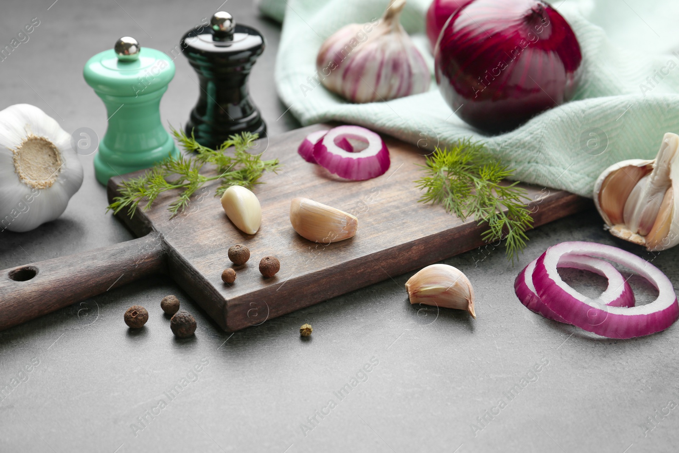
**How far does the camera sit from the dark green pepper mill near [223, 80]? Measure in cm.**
About 57.8cm from the camera.

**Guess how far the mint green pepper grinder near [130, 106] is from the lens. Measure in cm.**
Looks like 54.5cm.

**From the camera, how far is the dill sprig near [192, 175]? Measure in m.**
Close to 0.528m.

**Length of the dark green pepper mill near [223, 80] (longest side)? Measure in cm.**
Roughly 8.5cm.

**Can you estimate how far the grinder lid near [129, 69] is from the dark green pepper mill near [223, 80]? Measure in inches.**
I'd say 2.6in.

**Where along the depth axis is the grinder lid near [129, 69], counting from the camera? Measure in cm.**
Roughly 53.5cm.

